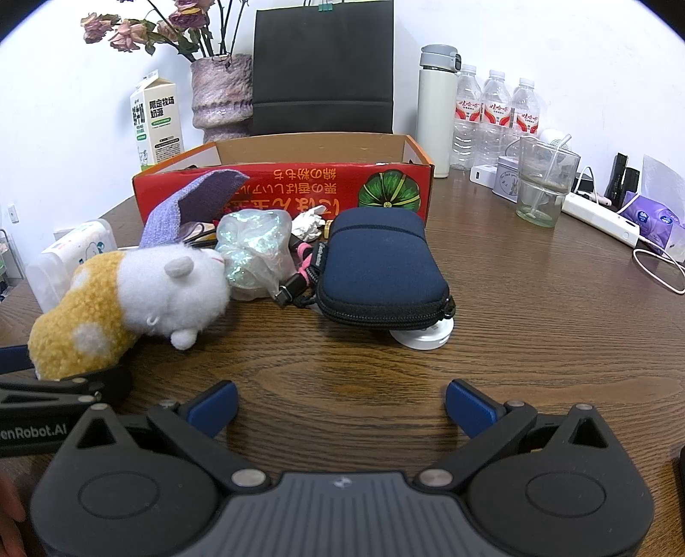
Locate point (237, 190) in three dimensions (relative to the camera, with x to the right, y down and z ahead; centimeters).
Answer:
(-10.5, -11.7, 28.8)

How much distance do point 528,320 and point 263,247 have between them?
0.625ft

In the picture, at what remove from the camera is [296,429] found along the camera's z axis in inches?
5.60

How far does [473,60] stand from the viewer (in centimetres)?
44.9

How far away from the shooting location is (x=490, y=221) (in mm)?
348

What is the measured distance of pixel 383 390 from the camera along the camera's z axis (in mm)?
161

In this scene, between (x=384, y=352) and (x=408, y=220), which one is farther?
(x=408, y=220)

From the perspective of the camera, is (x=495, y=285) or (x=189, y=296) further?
(x=495, y=285)

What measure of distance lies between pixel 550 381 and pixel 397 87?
60.3cm

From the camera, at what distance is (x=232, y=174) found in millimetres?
256

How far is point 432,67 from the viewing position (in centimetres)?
37.8

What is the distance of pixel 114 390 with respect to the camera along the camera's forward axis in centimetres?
13.3

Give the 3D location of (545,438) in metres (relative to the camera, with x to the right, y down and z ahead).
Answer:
(0.060, 0.039, 0.076)

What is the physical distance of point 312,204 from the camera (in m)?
0.29

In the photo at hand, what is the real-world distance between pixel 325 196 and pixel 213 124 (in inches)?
15.22

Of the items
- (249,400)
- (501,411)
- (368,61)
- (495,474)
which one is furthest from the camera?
(368,61)

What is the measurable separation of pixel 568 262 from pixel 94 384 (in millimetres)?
403

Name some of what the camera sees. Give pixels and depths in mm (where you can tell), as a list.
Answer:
- navy pouch [377, 266]: 165 mm
- white round disc [428, 339]: 179 mm
- glass [544, 184]
- shiny crumpled wrap [253, 253]: 189 mm
- white flask [437, 107]: 419 mm
